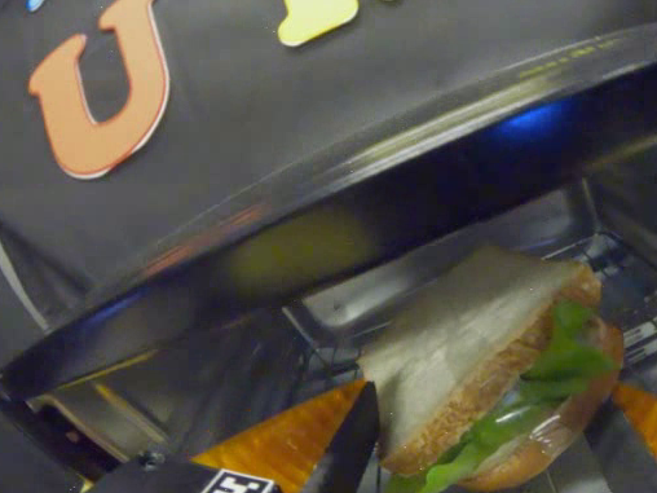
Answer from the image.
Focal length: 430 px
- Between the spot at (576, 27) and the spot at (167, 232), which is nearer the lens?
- The spot at (576, 27), by the look of it.
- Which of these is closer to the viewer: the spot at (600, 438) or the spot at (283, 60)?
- The spot at (600, 438), I think.
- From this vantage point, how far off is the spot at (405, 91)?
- Roughly 46.8 cm.
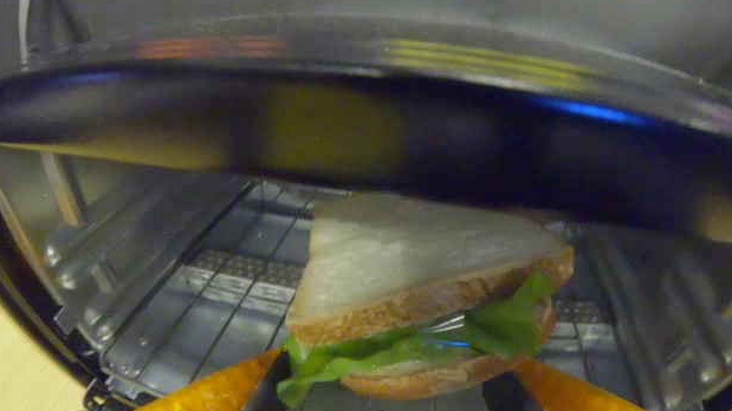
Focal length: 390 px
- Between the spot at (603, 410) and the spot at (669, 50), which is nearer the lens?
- The spot at (603, 410), by the look of it.
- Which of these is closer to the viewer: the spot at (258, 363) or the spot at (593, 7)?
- The spot at (258, 363), I think.
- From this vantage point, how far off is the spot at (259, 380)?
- Roughly 13.0 cm.
